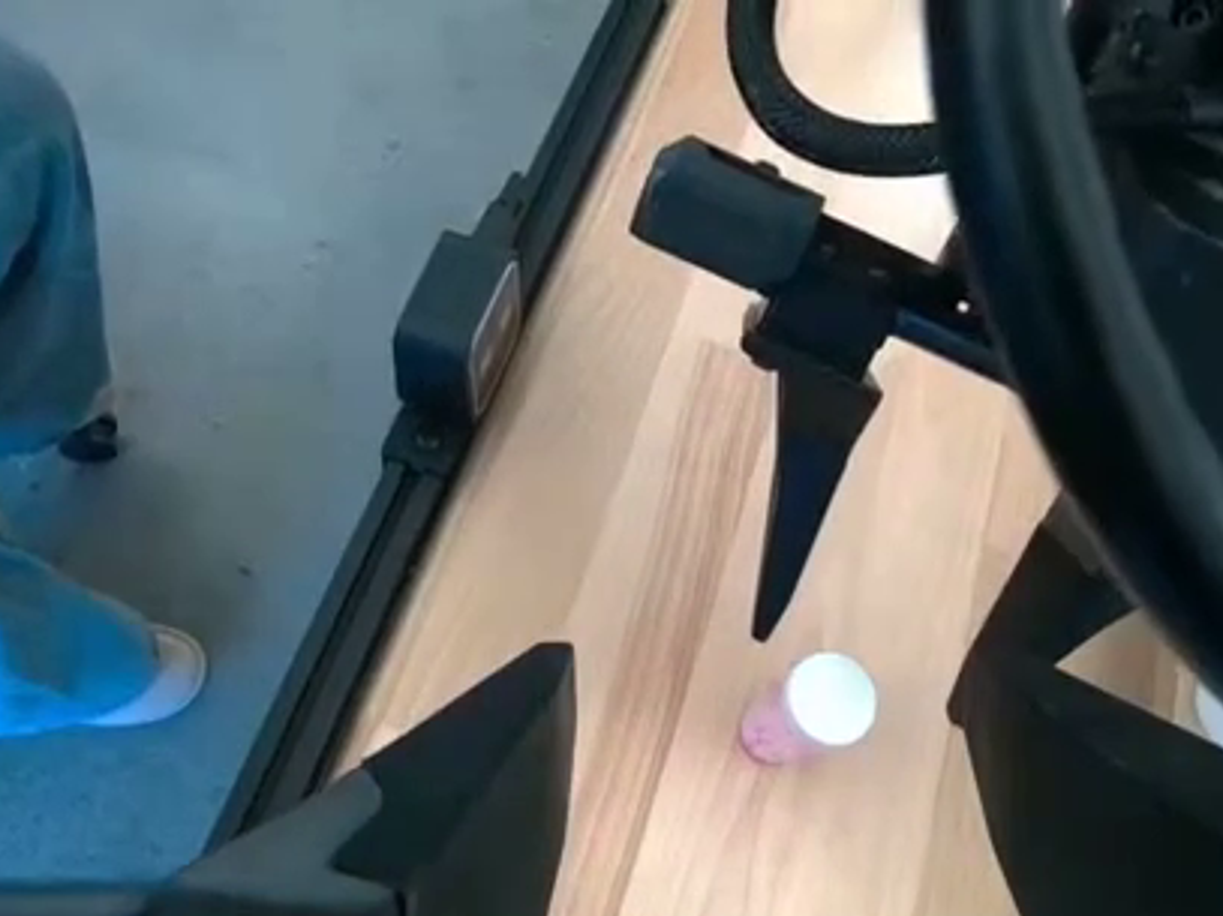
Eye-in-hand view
How wide is the pink bottle at (812,716) from the gripper's point of view? About 2.4 cm.
